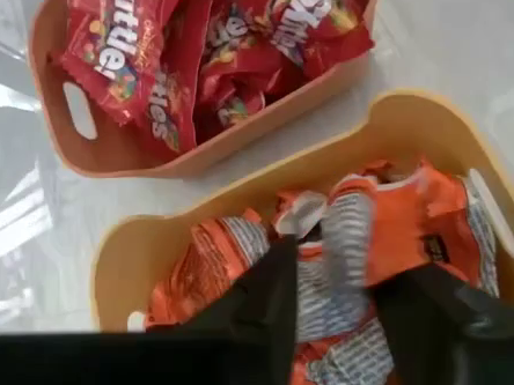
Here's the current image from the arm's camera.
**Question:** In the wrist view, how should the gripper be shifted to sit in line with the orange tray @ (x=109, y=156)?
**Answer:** The planar move that aligns the end effector with the orange tray @ (x=109, y=156) is 10.2 centimetres left and 0.9 centimetres up.

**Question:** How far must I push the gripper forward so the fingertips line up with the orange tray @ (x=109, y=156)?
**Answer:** Along the tool axis, the orange tray @ (x=109, y=156) sits beyond the tool tip by 7.7 centimetres.

